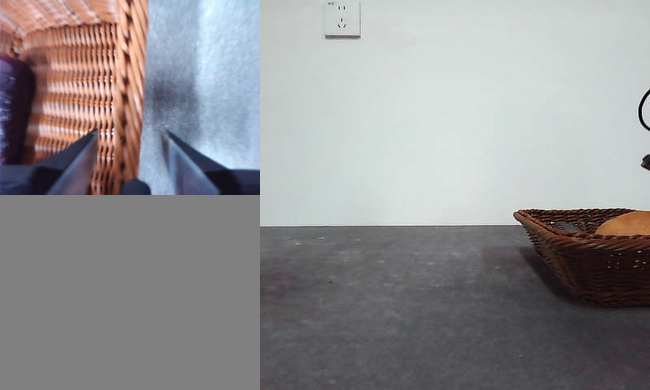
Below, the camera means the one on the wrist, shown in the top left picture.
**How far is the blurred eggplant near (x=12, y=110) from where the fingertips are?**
Approx. 3.9 inches

